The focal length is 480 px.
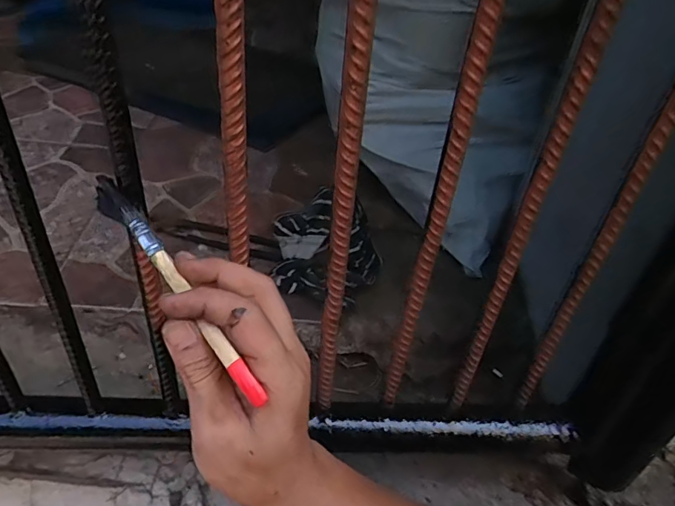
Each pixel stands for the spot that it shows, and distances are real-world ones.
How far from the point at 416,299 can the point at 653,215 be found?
29.4 cm

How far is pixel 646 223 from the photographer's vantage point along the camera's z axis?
495mm

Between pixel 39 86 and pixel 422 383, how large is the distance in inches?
42.69

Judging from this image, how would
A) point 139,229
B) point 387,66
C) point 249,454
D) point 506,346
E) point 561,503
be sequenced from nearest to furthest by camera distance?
1. point 249,454
2. point 139,229
3. point 561,503
4. point 506,346
5. point 387,66

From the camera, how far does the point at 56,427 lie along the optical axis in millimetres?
405

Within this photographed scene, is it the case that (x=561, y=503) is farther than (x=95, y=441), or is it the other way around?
(x=561, y=503)

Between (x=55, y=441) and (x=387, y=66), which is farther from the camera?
(x=387, y=66)

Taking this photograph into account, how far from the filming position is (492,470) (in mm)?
580

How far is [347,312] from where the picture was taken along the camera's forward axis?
666mm

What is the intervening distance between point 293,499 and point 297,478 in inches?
0.42

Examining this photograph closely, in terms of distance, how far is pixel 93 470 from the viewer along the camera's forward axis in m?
0.503

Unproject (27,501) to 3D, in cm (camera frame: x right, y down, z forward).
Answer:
(-31.3, 25.1, 48.5)

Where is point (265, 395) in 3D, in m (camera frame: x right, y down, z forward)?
(-0.035, 0.069, 0.233)

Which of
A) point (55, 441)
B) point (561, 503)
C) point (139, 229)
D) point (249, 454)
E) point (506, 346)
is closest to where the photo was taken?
point (249, 454)

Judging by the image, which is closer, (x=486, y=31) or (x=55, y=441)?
(x=486, y=31)

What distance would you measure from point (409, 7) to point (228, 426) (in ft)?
2.276

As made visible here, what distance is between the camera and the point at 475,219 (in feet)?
2.457

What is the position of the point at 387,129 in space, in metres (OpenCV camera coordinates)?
(0.090, -0.223, 0.870)

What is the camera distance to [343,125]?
265 millimetres

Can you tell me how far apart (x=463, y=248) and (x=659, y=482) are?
413 millimetres

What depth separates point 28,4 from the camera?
1352 millimetres

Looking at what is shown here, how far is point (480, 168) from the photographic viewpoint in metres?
0.733

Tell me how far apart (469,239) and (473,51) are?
54.2 centimetres
